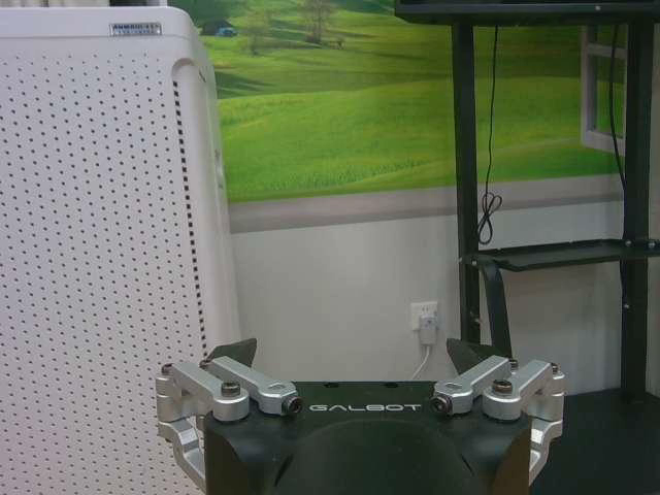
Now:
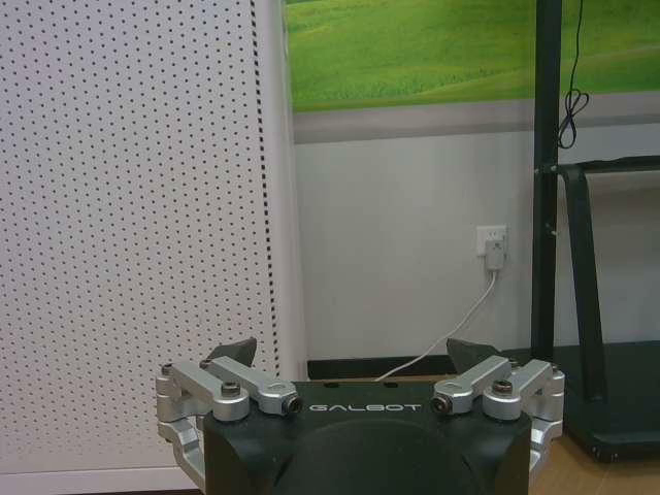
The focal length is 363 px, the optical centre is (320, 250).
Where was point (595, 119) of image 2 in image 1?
[510, 203]
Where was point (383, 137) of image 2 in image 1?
[319, 224]
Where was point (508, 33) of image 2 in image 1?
[431, 128]
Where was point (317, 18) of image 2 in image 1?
[251, 112]
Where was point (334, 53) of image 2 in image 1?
[269, 145]
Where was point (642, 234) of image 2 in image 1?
[554, 303]
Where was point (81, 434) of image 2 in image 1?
out of view
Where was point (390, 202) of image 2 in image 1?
[329, 285]
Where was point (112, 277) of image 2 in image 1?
[35, 439]
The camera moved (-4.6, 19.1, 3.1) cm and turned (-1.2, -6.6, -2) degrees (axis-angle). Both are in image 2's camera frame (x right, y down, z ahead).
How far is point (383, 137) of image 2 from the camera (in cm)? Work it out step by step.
Same point in image 1: (319, 224)
Lens distortion: small
Without the rotation = (319, 224) rotated by (1.2, 6.6, 2) degrees = (362, 217)
Disparity in y = 217 - 137 = 80 px
Pixels from centre = 217 - 250 = -33 px
Depth = (focal length × move down - pixels from centre × move ahead) / disparity = (363 × 19.1 - (-33) × 3.1) / 80 = (6933.3 - (-102.3)) / 80 = 7035.6 / 80 = 87.9 cm
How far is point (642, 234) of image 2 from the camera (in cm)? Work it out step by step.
Same point in image 1: (554, 303)
Lens distortion: small
Without the rotation = (554, 303) rotated by (1.2, 6.6, 2) degrees = (615, 309)
Disparity in y = 309 - 234 = 75 px
Pixels from centre = 309 - 250 = 59 px
Depth = (focal length × move down - pixels from centre × move ahead) / disparity = (363 × 19.1 - 59 × 3.1) / 75 = (6933.3 - 182.9) / 75 = 6750.4 / 75 = 90.0 cm
